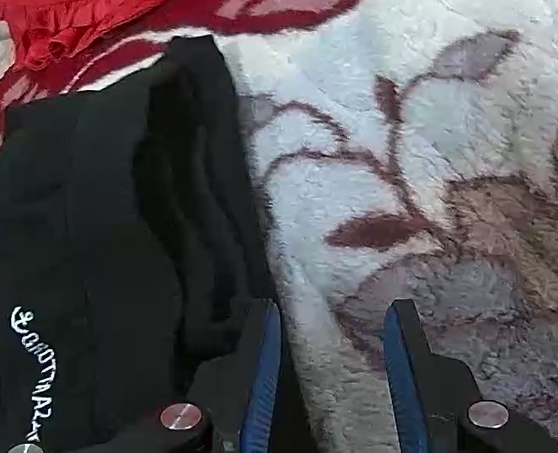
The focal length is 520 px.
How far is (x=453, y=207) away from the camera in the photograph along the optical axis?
145 mm

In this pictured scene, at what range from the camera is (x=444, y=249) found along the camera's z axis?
0.470 ft

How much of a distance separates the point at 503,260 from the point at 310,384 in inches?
2.74

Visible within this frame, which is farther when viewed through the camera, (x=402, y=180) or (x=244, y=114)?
(x=244, y=114)

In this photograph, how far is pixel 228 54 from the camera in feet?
0.753

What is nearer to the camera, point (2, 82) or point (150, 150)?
point (150, 150)

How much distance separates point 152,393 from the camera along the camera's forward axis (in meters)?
0.137

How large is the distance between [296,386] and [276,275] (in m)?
0.039

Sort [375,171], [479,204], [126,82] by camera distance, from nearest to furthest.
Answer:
1. [479,204]
2. [375,171]
3. [126,82]

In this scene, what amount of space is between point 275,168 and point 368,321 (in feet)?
0.221

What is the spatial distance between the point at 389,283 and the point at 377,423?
0.138 feet

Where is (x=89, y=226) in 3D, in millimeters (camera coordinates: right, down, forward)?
(-63, 1, 166)

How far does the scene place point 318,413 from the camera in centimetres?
15.4

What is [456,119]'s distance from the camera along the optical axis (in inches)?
5.98

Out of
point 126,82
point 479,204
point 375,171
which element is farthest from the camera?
point 126,82

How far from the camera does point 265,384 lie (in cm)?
9.6

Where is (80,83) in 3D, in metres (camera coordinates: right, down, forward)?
(-0.125, -0.086, 0.297)

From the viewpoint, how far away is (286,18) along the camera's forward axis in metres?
0.215

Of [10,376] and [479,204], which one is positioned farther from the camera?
[10,376]

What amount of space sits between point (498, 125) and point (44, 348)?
16.7 cm

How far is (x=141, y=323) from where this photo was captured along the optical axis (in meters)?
0.153

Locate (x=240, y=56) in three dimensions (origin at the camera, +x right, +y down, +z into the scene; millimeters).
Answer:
(-18, -76, 223)

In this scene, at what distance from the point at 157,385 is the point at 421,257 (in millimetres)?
84
